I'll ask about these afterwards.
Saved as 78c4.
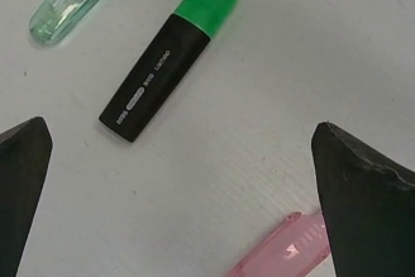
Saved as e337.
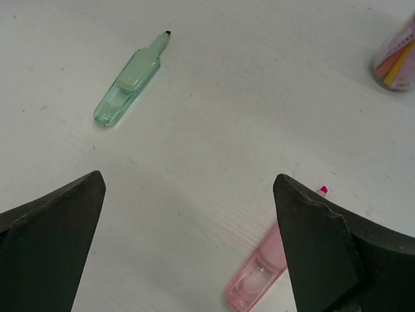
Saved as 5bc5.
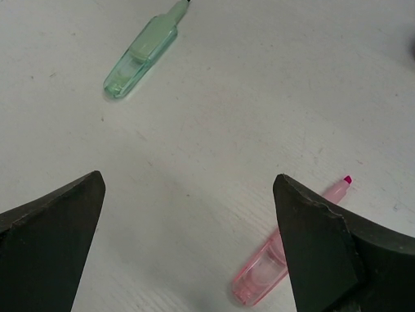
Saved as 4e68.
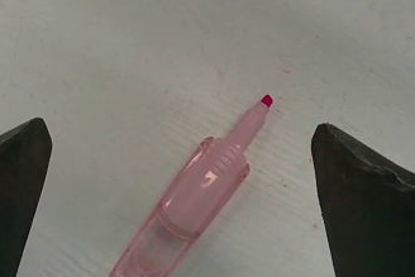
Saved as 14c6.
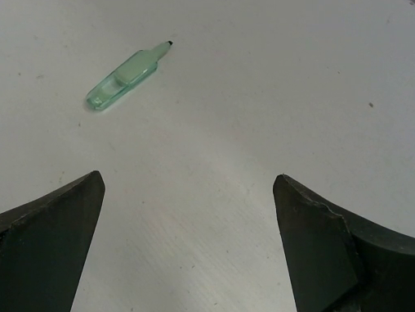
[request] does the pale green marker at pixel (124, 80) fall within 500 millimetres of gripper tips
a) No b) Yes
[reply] b
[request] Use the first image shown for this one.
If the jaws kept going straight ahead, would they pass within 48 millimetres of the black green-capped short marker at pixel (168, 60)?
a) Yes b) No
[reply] b
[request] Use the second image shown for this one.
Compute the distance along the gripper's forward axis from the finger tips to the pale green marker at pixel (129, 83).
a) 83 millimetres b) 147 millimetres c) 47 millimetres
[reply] b
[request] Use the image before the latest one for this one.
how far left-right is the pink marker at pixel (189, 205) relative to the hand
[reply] Right: 1 millimetre
